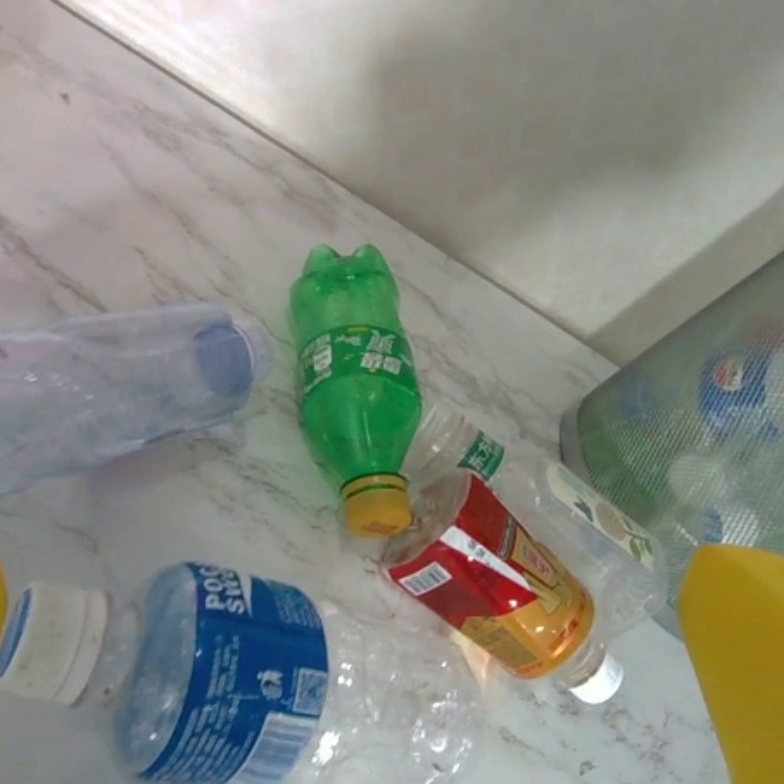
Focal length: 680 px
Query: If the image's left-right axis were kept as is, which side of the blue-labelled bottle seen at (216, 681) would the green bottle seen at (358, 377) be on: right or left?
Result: right
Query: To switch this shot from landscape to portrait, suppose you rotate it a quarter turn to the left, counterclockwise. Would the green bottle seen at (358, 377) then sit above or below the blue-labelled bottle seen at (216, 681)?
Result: above
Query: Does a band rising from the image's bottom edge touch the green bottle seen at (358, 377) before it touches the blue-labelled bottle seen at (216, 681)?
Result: no
